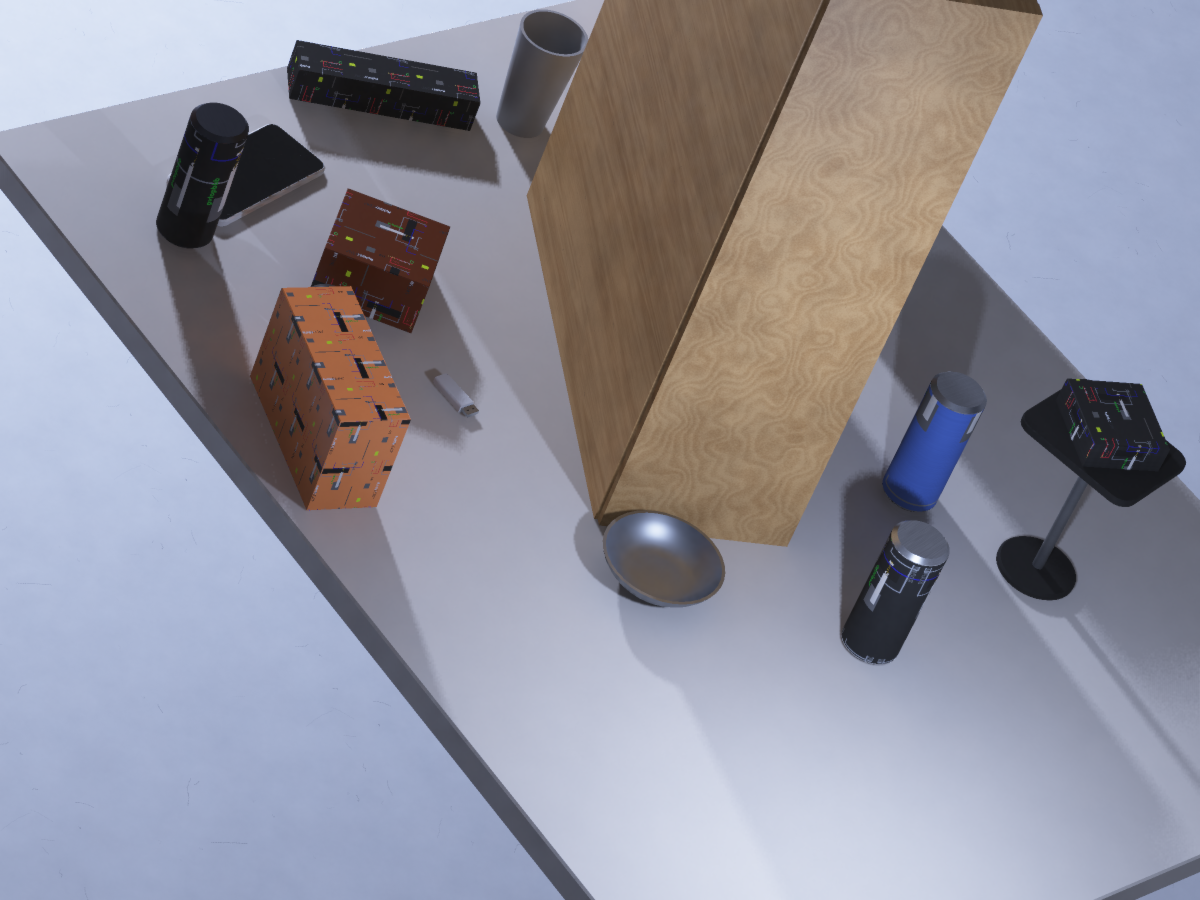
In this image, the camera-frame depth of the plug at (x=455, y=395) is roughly 4.01 m.
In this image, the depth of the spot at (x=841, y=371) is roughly 3.87 m.
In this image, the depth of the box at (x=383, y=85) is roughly 4.25 m.
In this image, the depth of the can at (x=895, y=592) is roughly 3.88 m.
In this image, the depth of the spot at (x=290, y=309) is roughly 3.88 m.
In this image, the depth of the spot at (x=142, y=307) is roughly 3.98 m.
